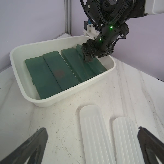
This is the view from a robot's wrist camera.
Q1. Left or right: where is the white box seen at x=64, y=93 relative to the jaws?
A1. Left

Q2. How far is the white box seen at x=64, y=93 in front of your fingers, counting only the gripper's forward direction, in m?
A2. 0.167 m

